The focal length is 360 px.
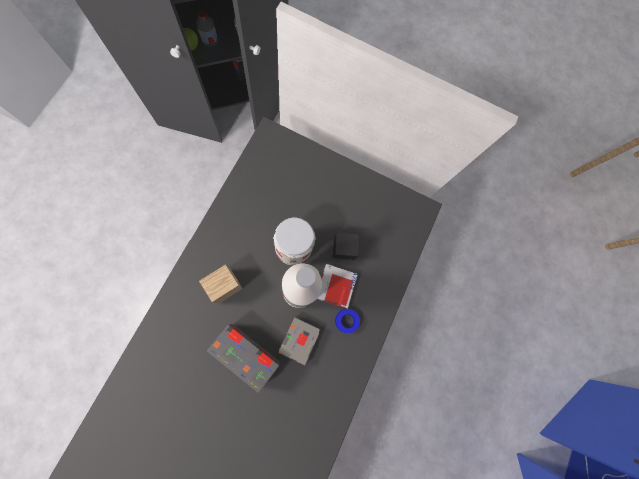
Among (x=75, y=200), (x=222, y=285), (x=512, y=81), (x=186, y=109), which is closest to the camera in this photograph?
(x=222, y=285)

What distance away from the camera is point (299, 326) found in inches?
31.55

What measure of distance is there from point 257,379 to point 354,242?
0.360 meters

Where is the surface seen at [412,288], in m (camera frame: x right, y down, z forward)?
(0.404, 0.214, 1.559)

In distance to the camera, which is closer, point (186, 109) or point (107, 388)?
point (107, 388)

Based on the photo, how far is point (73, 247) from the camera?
1.469 m

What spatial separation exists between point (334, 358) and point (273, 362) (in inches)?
6.14

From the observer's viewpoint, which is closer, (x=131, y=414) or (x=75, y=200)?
(x=131, y=414)

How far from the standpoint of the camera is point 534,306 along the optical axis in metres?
1.591

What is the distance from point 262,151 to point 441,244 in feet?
3.332

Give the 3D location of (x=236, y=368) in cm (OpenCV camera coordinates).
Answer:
(-16.9, 26.2, 73.1)

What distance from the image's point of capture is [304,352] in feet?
2.593

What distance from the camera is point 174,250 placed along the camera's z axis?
150.2cm

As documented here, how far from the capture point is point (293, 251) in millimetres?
730

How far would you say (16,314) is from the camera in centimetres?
139.6

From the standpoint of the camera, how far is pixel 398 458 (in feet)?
4.620

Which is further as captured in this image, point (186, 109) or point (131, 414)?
point (186, 109)

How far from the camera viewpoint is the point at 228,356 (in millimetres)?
735

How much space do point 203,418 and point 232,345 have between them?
182 millimetres

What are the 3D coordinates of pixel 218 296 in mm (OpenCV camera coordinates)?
(-212, 120, 753)

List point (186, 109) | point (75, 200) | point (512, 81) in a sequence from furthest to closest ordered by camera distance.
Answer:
point (512, 81), point (75, 200), point (186, 109)

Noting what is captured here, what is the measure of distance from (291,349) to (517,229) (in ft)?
4.411

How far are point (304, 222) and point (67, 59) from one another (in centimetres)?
163.6
